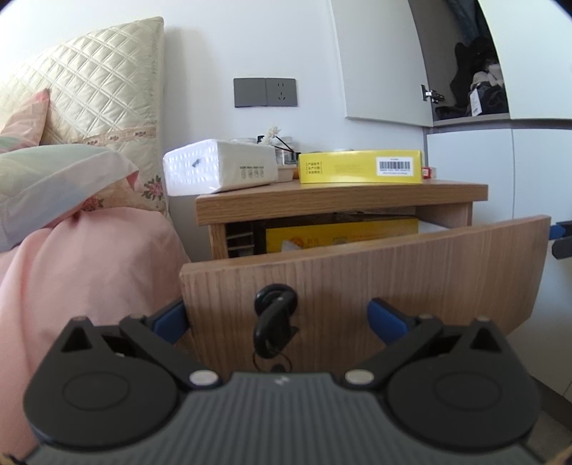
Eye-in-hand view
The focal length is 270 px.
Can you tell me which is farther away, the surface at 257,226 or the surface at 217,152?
surface at 257,226
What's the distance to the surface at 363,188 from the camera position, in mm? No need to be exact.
258
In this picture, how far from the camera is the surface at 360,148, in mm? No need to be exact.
735
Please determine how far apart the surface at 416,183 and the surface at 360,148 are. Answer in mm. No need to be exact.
509
